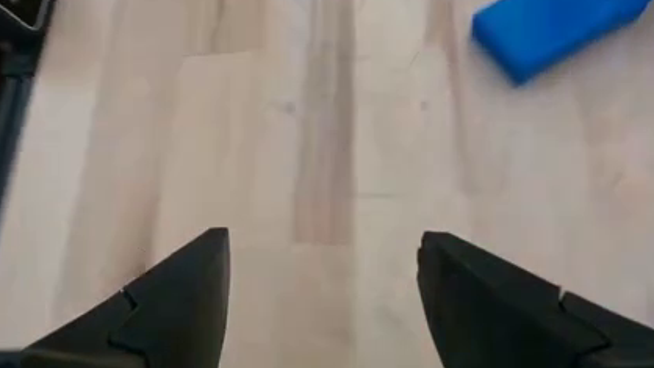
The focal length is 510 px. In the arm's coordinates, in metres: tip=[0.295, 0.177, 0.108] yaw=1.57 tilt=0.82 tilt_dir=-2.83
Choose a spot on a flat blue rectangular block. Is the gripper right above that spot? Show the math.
Flat blue rectangular block: pixel (556, 11)
Where the gripper would land: (381, 309)
Gap right in the picture: about 0.083 m
Gap up in the picture: about 0.115 m
Picture right, in the arm's axes = (cos(yaw), sin(yaw)) = (cos(1.57), sin(1.57)) = (0.001, 1.000)
Picture up, in the arm's axes = (-sin(yaw), cos(yaw)) = (-1.000, 0.001)
Move = gap right * picture right + gap up * picture up = 0.083 * (0.001, 1.000) + 0.115 * (-1.000, 0.001) = (-0.115, 0.083) m
Target = tip + move = (0.295, 0.177) + (-0.115, 0.083) = (0.180, 0.260) m
Length of the move = sqrt((-0.115)^2 + 0.083^2) = 0.142 m
Lined up (within 0.02 m)? 0.142 >= 0.02, so no
